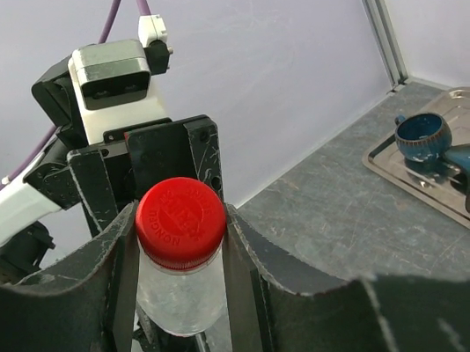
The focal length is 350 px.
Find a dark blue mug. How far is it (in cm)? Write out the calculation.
Location: (423, 135)
Edges: (423, 113), (423, 162)
Apparent size = 162 - 113 = 49 px
Physical size ~ 9.2 cm
Distance = focal length * physical size / apparent size = 350 * 9.2 / 49 = 65.7 cm
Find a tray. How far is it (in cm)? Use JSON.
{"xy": [437, 184], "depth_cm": 59.8}
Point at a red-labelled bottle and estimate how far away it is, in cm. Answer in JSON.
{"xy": [181, 215], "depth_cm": 12.2}
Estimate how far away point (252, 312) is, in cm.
7.8
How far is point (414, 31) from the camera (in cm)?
73.9
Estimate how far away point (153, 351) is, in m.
0.60
